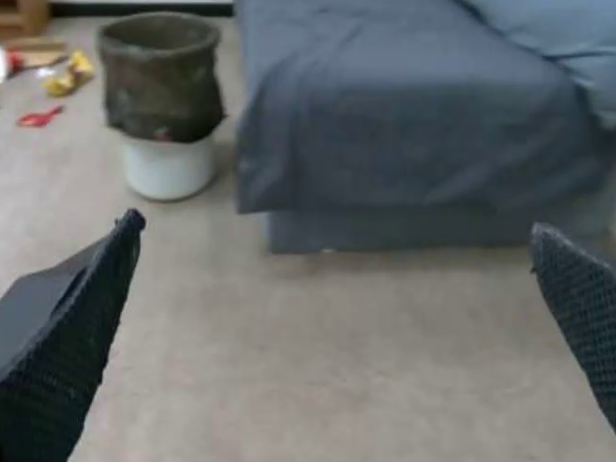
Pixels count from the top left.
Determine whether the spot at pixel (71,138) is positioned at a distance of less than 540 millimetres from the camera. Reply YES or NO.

NO

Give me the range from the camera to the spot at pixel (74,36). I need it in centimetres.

About 177.5 centimetres.

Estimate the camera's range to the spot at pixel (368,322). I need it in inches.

Maybe 30.2 inches.

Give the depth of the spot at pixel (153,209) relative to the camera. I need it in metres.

Estimated at 0.977 metres.

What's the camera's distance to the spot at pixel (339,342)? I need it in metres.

It's 0.734 metres away.

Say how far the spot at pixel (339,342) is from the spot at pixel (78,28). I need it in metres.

Around 1.649 metres.

